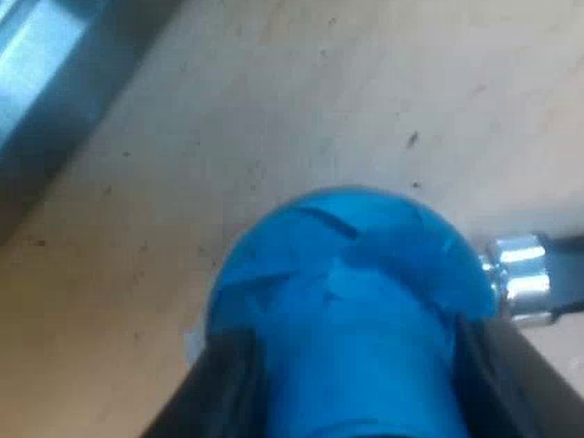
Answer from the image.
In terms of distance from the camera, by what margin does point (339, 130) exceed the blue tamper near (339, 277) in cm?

11.8 centimetres

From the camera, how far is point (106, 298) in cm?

23.5 centimetres

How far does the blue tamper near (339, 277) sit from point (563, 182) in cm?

14.2 centimetres

